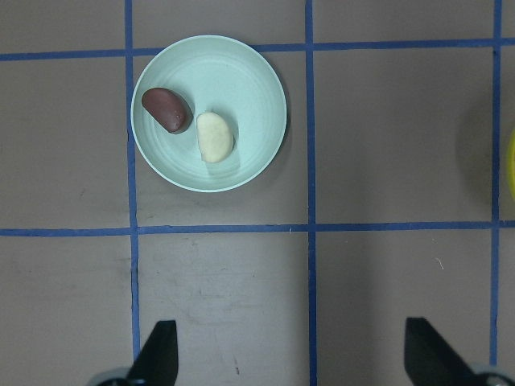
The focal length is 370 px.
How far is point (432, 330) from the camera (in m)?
0.134
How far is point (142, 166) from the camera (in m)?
0.508
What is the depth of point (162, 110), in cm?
46.3
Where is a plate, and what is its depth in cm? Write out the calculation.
Location: (250, 89)
Edge pixels: (208, 35), (208, 192)
Size in pixels = 192 - 35 = 157 px
Real size ≈ 20.0 cm
Depth = focal length · real size / size in pixels = 370 · 20.0 / 157 = 47.1 cm
